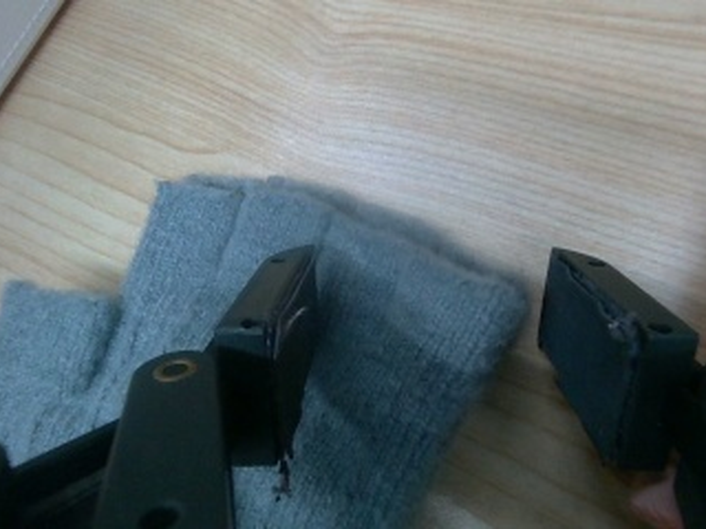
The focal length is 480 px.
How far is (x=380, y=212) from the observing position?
0.410 feet

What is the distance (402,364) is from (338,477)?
0.080ft

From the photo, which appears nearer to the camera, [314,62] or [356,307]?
[356,307]

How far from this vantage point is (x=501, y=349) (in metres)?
0.10

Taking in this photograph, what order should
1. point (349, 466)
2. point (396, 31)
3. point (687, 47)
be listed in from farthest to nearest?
point (396, 31) → point (687, 47) → point (349, 466)

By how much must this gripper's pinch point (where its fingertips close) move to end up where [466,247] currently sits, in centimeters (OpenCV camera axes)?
(1.2, -1.0, 0.5)

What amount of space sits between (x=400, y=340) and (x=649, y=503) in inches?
1.86

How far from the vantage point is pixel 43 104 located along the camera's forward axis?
167 mm

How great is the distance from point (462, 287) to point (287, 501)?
5.3cm

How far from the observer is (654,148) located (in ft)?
0.36

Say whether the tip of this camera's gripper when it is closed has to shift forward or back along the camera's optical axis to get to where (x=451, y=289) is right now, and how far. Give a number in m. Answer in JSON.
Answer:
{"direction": "back", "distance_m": 0.020}

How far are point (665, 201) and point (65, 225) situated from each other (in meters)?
0.17

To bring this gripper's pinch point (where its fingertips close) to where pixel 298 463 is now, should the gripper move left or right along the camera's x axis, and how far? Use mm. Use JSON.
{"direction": "left", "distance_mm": 26}

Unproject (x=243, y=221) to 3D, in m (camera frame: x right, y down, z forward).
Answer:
(-0.025, -0.010, 0.111)

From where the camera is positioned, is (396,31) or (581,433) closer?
(581,433)

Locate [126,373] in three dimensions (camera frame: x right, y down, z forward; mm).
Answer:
(-49, 24, 108)

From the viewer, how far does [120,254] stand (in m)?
0.14

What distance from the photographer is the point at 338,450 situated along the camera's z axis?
0.09 m

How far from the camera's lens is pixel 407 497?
3.42 inches

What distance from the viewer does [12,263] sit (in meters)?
0.15

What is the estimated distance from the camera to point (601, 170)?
11.3cm

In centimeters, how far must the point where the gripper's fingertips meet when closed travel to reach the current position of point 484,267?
1.7

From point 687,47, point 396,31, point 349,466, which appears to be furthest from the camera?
point 396,31

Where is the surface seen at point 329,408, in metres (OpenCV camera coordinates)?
(-0.004, 0.028, 0.093)

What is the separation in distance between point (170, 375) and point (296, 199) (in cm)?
5.3

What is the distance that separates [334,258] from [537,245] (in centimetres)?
4.9

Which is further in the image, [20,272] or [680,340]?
[20,272]
